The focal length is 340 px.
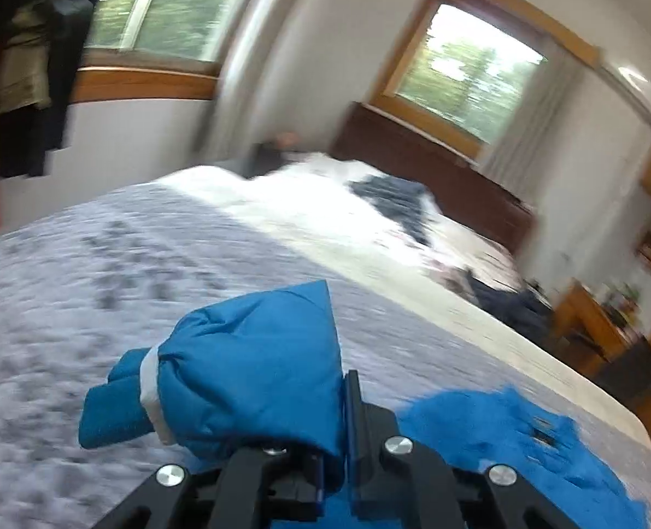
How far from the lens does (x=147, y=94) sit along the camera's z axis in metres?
1.27

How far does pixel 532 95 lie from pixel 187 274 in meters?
2.98

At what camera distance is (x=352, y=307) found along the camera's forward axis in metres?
0.53

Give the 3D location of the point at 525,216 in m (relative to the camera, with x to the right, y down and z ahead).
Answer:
(1.687, -0.449, 2.486)

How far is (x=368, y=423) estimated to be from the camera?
0.08 meters

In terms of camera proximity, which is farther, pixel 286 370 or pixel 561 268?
pixel 561 268

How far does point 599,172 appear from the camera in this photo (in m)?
2.21

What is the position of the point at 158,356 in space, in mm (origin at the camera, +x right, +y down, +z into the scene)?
(-50, 26, 88)

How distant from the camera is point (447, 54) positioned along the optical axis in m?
2.36

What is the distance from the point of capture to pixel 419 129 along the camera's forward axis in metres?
2.57

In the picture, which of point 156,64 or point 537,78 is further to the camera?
point 537,78

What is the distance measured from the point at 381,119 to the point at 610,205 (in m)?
2.27

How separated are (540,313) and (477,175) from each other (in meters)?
1.97

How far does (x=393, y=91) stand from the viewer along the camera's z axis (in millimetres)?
2598

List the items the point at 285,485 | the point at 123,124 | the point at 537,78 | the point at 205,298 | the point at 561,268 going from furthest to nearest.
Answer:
the point at 561,268, the point at 537,78, the point at 123,124, the point at 205,298, the point at 285,485

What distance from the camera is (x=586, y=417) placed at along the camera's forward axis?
0.53 meters

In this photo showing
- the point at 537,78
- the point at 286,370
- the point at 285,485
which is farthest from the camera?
the point at 537,78

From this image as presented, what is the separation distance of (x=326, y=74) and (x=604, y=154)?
257.5 cm

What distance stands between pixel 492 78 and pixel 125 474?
10.480ft

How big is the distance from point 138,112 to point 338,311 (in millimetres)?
1411

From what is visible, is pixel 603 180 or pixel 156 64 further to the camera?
pixel 603 180

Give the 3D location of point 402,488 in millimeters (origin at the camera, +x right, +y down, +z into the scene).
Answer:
(17, 49, 61)

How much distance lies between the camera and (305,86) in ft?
8.60
